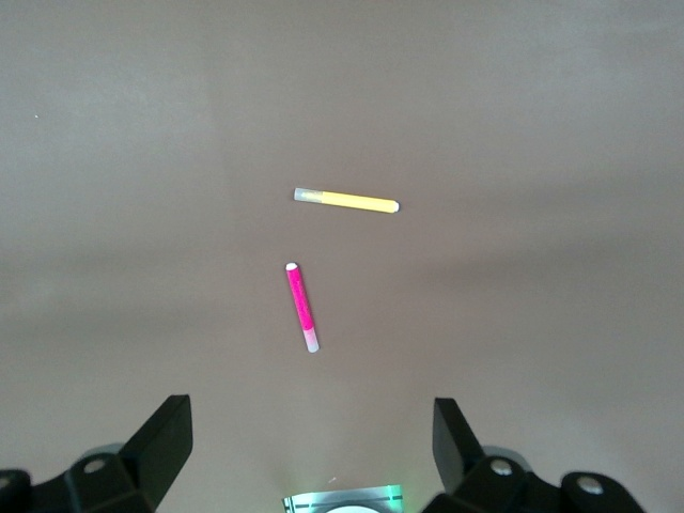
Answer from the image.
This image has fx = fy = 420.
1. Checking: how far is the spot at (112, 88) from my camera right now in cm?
About 49.2cm.
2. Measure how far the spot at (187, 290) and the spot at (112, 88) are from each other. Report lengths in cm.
Roughly 26.7cm.
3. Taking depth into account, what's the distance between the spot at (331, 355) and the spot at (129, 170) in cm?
About 36.6cm, straight-line.
